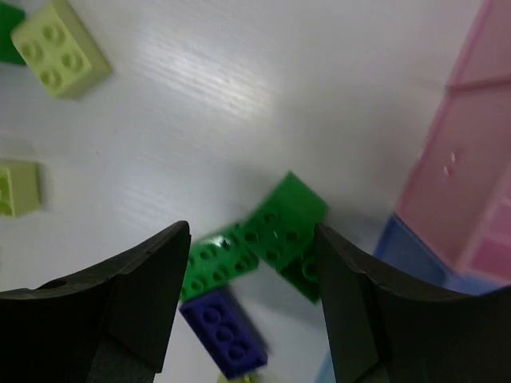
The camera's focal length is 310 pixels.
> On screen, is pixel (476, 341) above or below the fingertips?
In the 2D image, pixel (476, 341) is below the fingertips.
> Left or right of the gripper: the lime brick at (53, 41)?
My answer: left.
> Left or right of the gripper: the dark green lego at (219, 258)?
My answer: left.
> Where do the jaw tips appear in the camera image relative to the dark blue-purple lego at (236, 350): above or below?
The jaw tips appear above the dark blue-purple lego at (236, 350) in the camera image.
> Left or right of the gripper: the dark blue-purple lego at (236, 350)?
My answer: left.
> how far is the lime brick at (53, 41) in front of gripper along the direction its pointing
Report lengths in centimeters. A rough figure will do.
8 cm along the approach axis.
